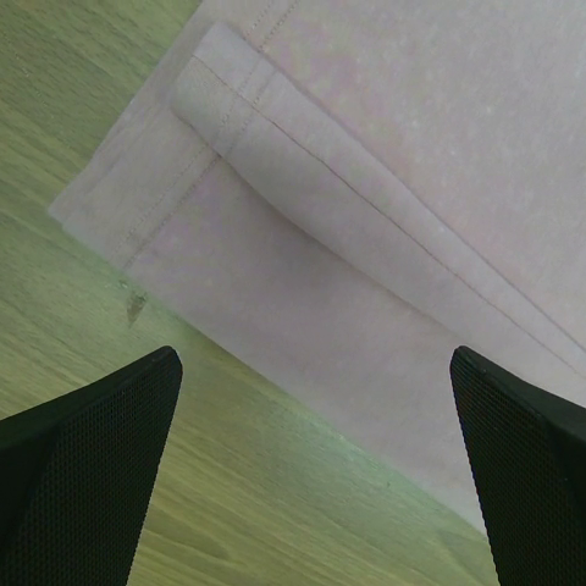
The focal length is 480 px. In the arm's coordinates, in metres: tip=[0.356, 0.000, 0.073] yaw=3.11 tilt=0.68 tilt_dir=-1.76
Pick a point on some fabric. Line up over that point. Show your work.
Fabric: at (360, 188)
Going straight down, the gripper lands at: (300, 315)
Error right in the picture ~ 0.025 m
Error up in the picture ~ 0.053 m
Picture right, in the arm's axes = (cos(yaw), sin(yaw)) = (cos(3.11), sin(3.11)) = (-1.000, 0.032)
Picture up, in the arm's axes = (-sin(yaw), cos(yaw)) = (-0.032, -1.000)
Move = error right * picture right + error up * picture up = 0.025 * (-1.000, 0.032) + 0.053 * (-0.032, -1.000) = (-0.027, -0.052) m
Goal = tip + move = (0.356, 0.000) + (-0.027, -0.052) = (0.329, -0.052) m
Distance to move = sqrt((-0.027)**2 + (-0.052)**2) = 0.059 m
Lined up before the move (within 0.02 m)? 0.059 >= 0.02, so no
